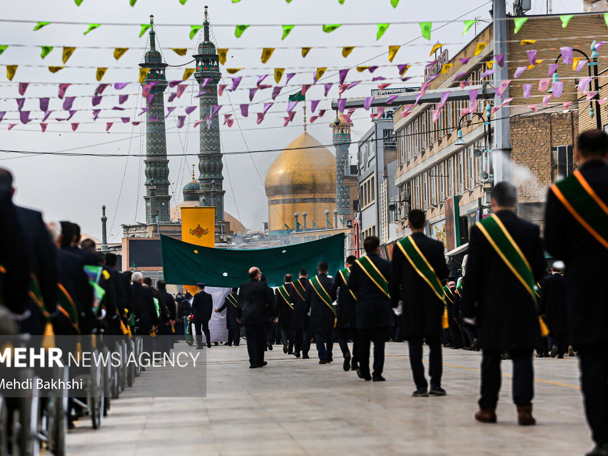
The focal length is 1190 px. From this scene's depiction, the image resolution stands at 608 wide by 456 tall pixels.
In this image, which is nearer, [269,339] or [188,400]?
[188,400]

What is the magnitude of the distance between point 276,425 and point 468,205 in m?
43.3

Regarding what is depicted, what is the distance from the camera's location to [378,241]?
16.1 m

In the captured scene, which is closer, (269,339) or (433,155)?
(269,339)

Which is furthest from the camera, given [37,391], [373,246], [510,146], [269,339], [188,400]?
[510,146]

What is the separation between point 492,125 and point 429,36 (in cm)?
3247

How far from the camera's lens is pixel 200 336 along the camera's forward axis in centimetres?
3233

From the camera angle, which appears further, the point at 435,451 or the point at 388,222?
the point at 388,222

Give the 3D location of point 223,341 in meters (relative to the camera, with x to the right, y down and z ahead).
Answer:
(-2.52, 3.55, 37.05)

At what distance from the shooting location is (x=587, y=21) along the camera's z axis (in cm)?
5016

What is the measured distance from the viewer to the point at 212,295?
35.9 meters

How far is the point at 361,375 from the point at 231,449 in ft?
24.2

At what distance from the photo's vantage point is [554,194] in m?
7.51

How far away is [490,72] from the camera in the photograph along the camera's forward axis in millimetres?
20944

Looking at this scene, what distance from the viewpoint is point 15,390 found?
6399 mm

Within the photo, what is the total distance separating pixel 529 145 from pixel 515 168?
108cm

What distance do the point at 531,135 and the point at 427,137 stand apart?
14.0 meters

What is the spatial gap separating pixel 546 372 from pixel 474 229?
7.95 m

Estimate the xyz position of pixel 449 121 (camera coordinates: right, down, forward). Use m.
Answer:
(7.03, -5.14, 57.04)

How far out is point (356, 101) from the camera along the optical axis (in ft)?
92.7

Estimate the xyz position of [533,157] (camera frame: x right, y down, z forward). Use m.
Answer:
(9.55, -2.93, 49.21)

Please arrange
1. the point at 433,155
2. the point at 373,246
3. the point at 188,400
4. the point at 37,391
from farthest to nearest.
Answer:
the point at 433,155 → the point at 373,246 → the point at 188,400 → the point at 37,391

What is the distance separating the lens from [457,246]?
53288mm
